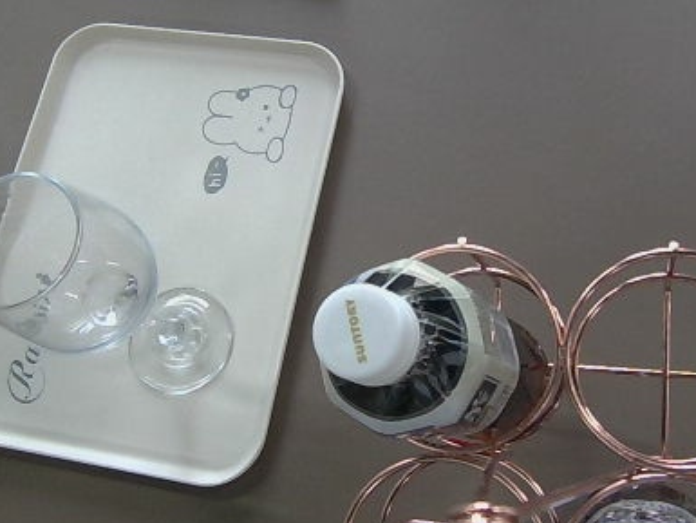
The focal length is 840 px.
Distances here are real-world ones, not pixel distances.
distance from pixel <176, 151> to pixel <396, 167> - 0.158 m
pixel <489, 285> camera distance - 0.532 m
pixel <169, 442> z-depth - 0.538 m
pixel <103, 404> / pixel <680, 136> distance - 0.413 m
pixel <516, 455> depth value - 0.497 m
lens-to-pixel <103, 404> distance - 0.554 m
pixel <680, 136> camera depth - 0.537 m
